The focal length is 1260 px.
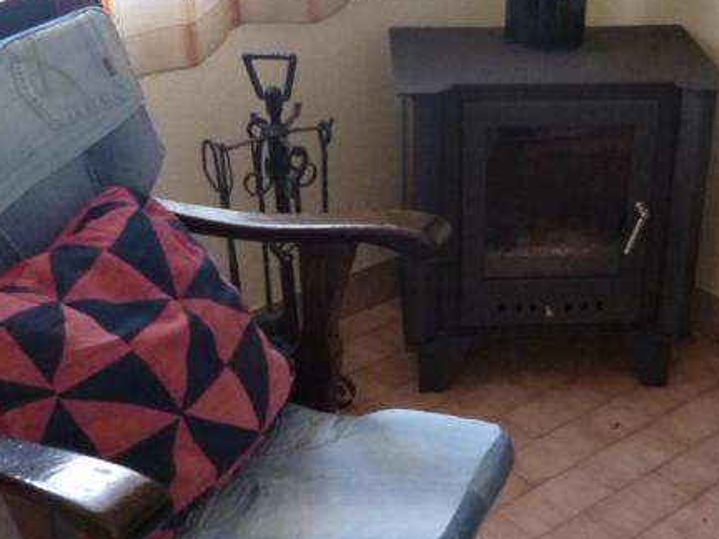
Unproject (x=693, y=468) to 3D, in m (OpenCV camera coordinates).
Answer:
(0.59, 0.35, 2.19)

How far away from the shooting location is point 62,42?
1.60 meters

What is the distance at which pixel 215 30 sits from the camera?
85.5 inches

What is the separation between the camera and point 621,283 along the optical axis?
2291mm

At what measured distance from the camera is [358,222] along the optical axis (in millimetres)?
1628

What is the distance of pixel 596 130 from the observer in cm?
219

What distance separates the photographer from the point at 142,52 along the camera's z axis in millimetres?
2099

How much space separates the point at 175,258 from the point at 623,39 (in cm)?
114

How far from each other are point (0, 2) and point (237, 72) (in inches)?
27.8

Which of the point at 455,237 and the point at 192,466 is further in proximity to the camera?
the point at 455,237

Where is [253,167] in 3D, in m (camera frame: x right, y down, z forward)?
(-0.19, -0.19, 2.29)

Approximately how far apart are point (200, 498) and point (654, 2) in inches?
56.2

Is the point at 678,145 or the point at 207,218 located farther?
the point at 678,145

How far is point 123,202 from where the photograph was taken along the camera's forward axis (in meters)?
1.61

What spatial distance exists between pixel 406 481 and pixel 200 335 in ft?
1.01

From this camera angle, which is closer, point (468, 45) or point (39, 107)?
point (39, 107)

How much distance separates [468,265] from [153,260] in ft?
2.76

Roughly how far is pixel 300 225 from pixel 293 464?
1.00ft

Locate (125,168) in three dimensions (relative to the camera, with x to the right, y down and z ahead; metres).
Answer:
(-0.31, -0.13, 1.69)

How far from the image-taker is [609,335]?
2.43 m

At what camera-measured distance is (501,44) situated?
7.57 feet
